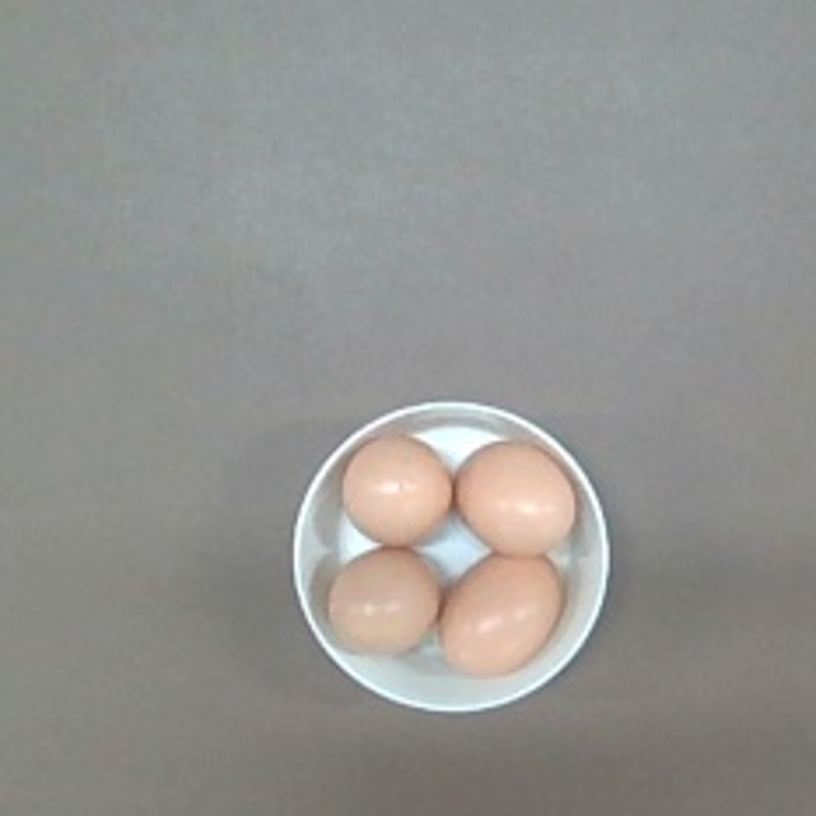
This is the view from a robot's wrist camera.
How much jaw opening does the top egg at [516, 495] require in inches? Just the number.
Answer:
2
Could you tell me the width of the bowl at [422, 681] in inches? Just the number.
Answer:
5
